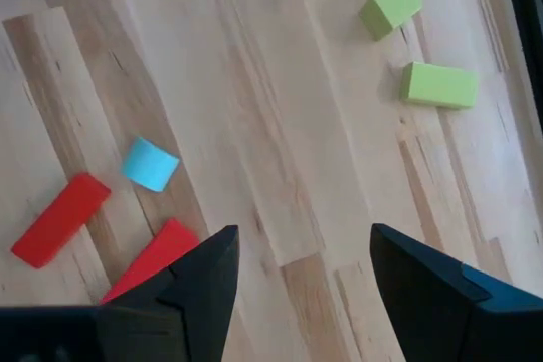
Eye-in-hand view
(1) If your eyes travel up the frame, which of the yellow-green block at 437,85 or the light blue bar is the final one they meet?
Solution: the yellow-green block
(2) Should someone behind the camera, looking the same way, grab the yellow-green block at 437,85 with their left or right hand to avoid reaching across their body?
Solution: right
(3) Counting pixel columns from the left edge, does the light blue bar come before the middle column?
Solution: yes
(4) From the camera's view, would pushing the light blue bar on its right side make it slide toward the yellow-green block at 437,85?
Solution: no
